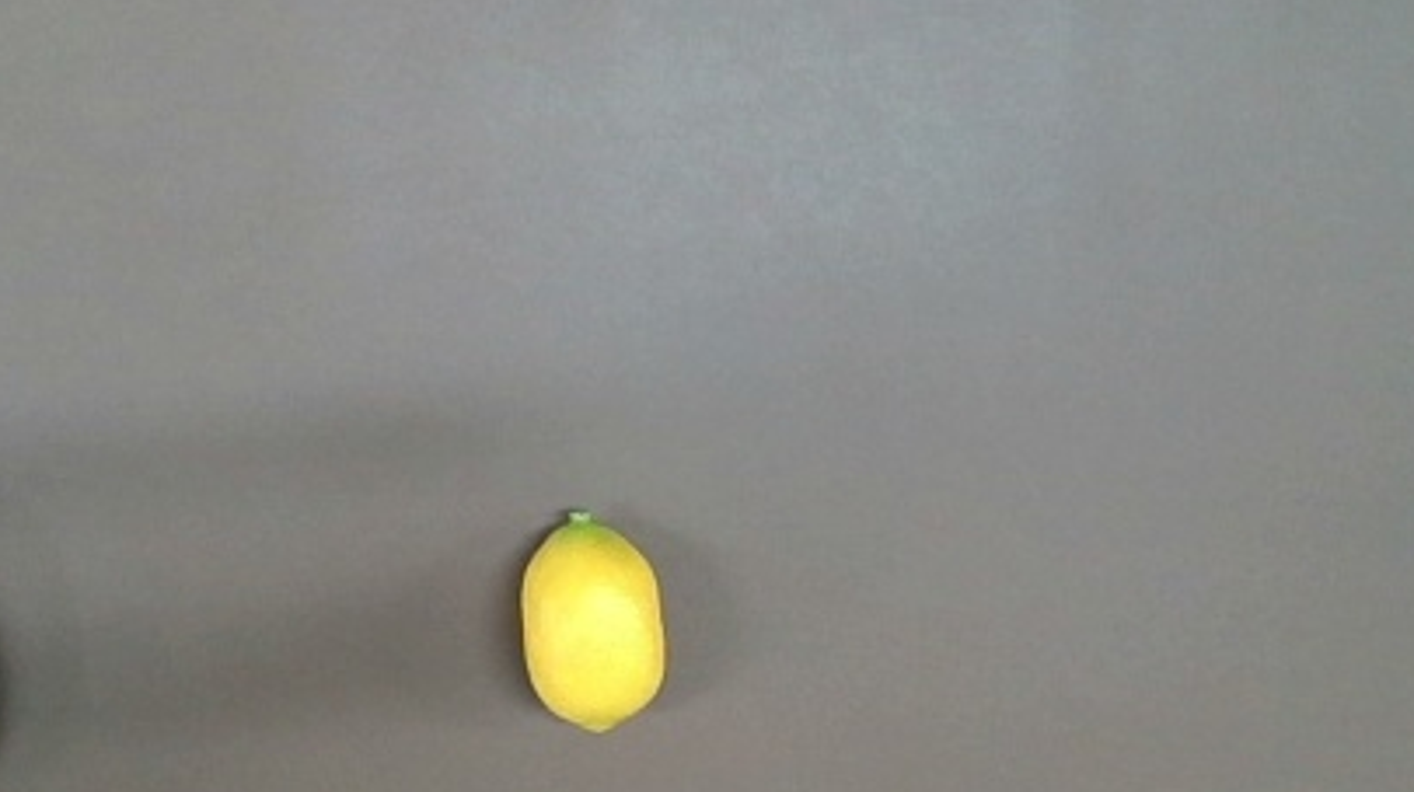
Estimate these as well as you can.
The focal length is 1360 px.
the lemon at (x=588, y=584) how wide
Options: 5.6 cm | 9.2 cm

5.6 cm

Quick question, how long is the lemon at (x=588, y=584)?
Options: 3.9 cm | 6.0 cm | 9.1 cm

9.1 cm

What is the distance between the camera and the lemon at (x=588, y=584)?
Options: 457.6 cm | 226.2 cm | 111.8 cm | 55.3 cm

55.3 cm

